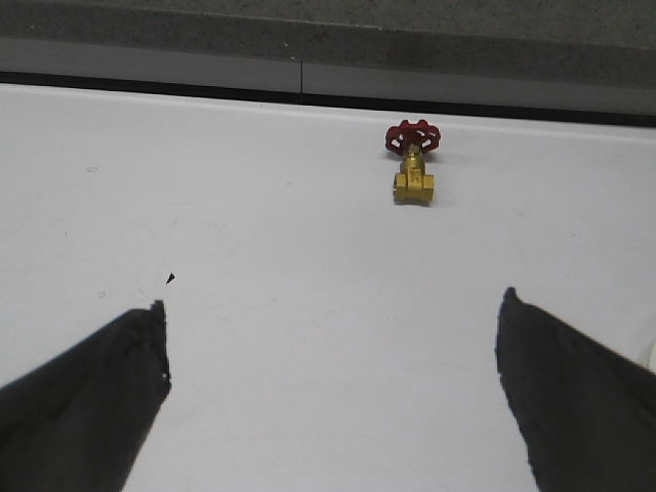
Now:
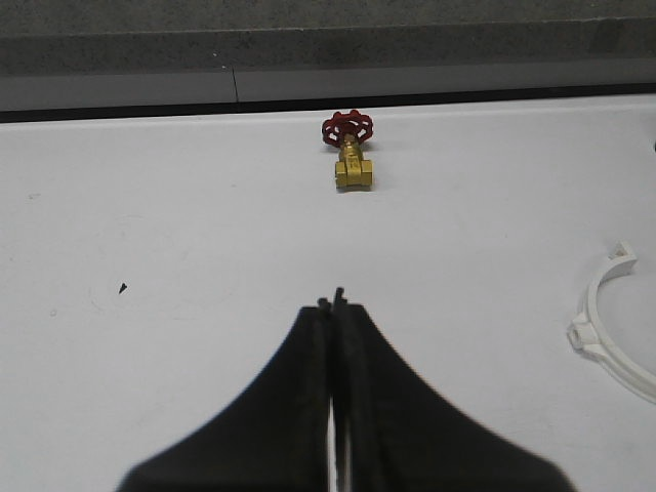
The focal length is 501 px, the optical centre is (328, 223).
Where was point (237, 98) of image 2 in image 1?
[301, 89]
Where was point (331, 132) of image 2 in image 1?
[394, 139]
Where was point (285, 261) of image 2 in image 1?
[333, 273]
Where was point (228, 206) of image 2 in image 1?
[281, 205]
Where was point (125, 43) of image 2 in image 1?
[197, 24]
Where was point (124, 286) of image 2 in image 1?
[172, 276]
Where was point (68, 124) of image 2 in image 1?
[131, 97]
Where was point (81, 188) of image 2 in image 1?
[138, 166]
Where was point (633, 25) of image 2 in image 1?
out of view
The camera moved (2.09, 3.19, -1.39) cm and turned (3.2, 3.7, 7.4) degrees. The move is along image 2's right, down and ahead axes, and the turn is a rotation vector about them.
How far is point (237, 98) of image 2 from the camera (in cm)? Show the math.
In image 1: (301, 89)
Lens distortion: small
Corrected for the turn = (301, 89) rotated by (-3.2, -3.7, -7.4) degrees = (254, 124)
Disparity in y = 124 - 98 = 26 px
Pixels from centre = 124 - 223 = -99 px
Depth = (focal length × move down - pixels from centre × move ahead) / disparity = (501 × 3.19 - (-99) × (-1.39)) / 26 = (1598.19 - 137.61) / 26 = 1460.58 / 26 = 56.2 cm
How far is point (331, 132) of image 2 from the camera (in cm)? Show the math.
In image 1: (394, 139)
Lens distortion: small
Corrected for the turn = (394, 139) rotated by (-3.2, -3.7, -7.4) degrees = (352, 162)
Disparity in y = 162 - 132 = 30 px
Pixels from centre = 162 - 223 = -61 px
Depth = (focal length × move down - pixels from centre × move ahead) / disparity = (501 × 3.19 - (-61) × (-1.39)) / 30 = (1598.19 - 84.79) / 30 = 1513.4 / 30 = 50.4 cm
